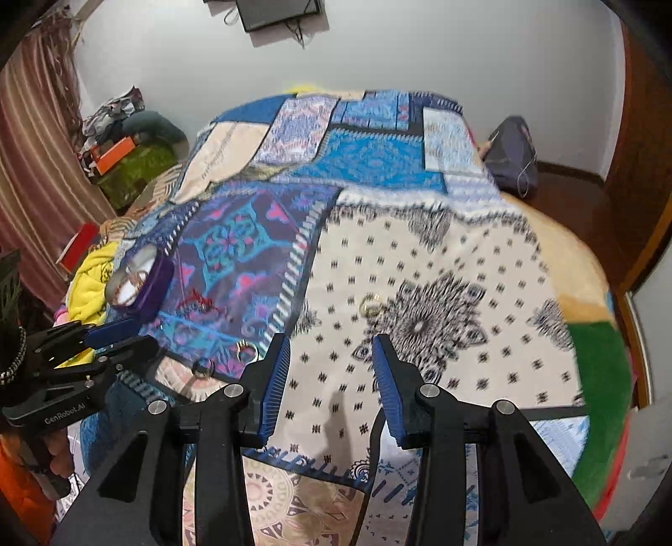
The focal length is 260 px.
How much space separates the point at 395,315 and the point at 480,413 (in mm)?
136

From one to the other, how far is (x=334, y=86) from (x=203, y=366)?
140.7 cm

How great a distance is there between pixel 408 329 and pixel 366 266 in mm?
73

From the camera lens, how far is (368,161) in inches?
18.33

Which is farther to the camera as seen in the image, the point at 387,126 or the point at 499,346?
the point at 387,126

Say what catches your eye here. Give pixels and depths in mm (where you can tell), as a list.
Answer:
- gold ring (372, 304)
- dark bag (512, 151): 928 mm
- TV (276, 13)

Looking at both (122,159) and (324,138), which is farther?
(122,159)

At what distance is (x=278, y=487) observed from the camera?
0.425 feet

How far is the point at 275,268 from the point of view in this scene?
0.798 feet

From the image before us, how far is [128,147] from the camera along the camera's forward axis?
1.050 metres

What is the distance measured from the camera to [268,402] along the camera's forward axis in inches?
2.89

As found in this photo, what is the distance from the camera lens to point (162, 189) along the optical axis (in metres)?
0.916

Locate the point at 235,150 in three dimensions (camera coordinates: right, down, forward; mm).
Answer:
(-231, -320, 570)

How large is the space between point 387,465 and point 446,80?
149.3cm

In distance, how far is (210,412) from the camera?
0.063 metres

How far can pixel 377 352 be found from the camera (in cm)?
11.1

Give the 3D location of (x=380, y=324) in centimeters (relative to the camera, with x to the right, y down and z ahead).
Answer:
(4.2, 3.6, 20.1)

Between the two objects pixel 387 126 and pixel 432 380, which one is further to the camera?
pixel 387 126
